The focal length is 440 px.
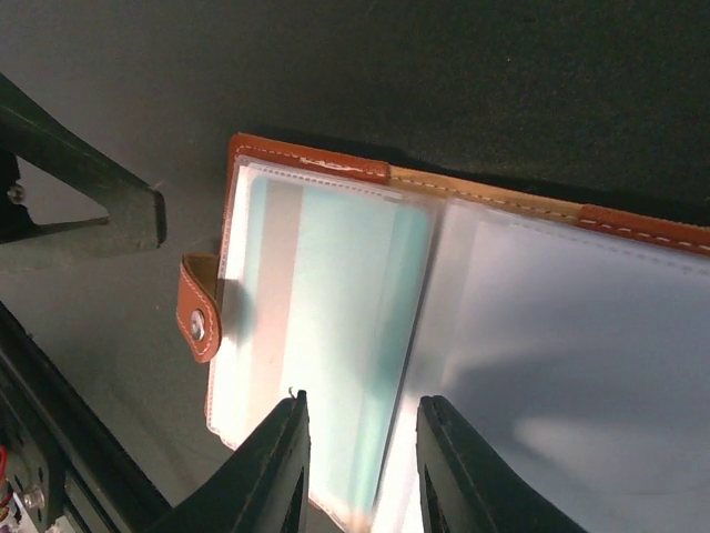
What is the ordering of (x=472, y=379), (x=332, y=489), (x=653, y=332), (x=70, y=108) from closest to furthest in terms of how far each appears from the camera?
(x=653, y=332) < (x=472, y=379) < (x=332, y=489) < (x=70, y=108)

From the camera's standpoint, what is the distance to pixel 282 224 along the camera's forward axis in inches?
4.75

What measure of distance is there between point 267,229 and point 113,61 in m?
0.12

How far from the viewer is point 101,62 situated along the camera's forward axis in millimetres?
188

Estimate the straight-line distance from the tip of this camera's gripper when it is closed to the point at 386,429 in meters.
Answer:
0.02

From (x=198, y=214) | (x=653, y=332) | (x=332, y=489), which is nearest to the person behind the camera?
(x=653, y=332)

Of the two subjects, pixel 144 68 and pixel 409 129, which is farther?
pixel 144 68

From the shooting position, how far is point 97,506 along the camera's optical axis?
0.25m

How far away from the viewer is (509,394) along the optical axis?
0.09 metres

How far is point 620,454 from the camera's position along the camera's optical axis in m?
0.08

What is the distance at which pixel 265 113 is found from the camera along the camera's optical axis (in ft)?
0.44

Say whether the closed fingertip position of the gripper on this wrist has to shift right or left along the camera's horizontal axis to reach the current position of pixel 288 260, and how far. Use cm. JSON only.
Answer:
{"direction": "left", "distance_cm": 2.0}

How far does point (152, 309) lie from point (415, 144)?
0.14 m

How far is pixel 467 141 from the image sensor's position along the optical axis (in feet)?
0.32

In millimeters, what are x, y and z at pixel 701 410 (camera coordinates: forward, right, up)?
(71, 58, -24)

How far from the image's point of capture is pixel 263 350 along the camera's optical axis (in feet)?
0.43

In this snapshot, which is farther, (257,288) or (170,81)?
(170,81)

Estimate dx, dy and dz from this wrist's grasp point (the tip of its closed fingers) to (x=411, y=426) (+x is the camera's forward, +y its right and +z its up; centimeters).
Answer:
(1.2, 1.2, -0.6)

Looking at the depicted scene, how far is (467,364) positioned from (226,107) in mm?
111

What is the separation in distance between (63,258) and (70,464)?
0.20 meters

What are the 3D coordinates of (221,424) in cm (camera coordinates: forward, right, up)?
(14.7, -4.4, -5.3)

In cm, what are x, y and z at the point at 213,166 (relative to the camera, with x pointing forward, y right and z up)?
(15.1, -4.8, 3.5)

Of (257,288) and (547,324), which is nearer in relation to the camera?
(547,324)

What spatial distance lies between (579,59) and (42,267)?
149 millimetres

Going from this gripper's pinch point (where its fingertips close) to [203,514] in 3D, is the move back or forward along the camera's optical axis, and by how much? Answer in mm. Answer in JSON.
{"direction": "back", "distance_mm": 43}

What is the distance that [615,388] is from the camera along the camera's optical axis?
7.9 cm

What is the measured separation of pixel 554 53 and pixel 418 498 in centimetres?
10.6
